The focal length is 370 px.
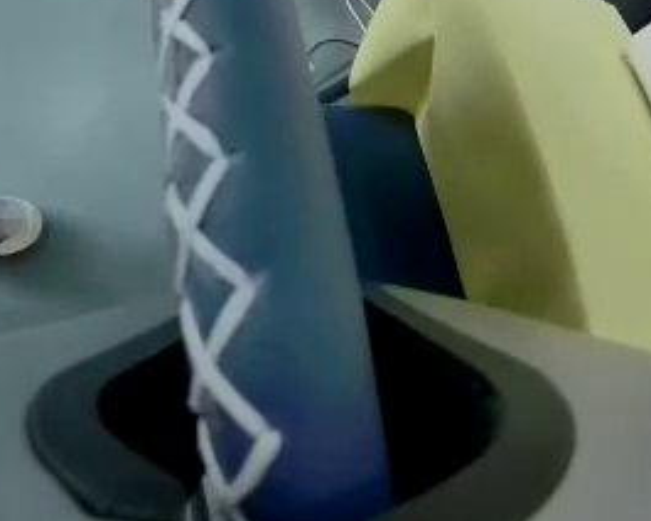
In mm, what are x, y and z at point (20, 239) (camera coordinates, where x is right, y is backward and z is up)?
(-637, -676, -9)

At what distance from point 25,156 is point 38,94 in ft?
0.52

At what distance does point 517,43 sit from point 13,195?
0.95 meters

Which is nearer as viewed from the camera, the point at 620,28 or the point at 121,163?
the point at 620,28

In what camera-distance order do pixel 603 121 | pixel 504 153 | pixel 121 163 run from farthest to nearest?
pixel 121 163
pixel 603 121
pixel 504 153

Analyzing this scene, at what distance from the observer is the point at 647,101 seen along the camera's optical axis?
1.422 ft

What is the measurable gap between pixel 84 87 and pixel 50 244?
391 millimetres

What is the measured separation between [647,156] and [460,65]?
1.019ft

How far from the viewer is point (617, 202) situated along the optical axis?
291mm

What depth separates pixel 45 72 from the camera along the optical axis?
2.267 ft

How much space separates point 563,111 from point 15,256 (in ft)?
3.12

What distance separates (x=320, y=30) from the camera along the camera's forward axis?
43.86 inches

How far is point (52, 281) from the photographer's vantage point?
0.71 metres

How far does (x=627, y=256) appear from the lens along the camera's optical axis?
0.921ft

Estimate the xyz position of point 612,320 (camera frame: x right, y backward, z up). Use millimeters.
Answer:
(204, -249, -59)

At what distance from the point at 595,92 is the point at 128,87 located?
3.172 feet

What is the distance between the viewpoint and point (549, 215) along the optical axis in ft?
0.77

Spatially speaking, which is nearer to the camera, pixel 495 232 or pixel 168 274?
pixel 495 232

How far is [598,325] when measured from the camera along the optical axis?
234mm

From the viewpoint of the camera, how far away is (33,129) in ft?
2.25

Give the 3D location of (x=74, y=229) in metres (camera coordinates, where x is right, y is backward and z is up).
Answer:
(-0.540, -0.732, 0.030)

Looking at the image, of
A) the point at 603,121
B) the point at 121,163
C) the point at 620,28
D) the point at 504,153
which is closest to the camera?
the point at 504,153

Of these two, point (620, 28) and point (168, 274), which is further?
point (168, 274)
